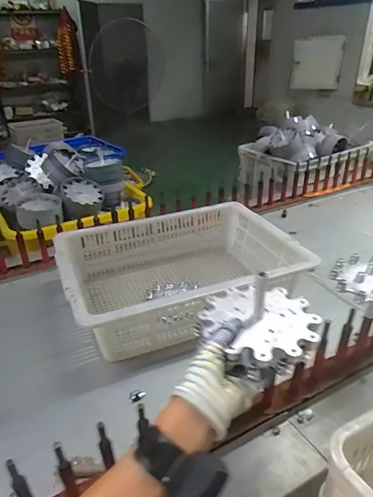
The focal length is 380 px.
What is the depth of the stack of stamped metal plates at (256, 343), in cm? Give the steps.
Edge pixels: (194, 330), (320, 330)
Actual size ≈ 16.1 cm
Size in the image = 320 − 194 = 126 px
Depth = focal length × actual size ÷ size in the image = 380 × 16.1 ÷ 126 = 48.6 cm
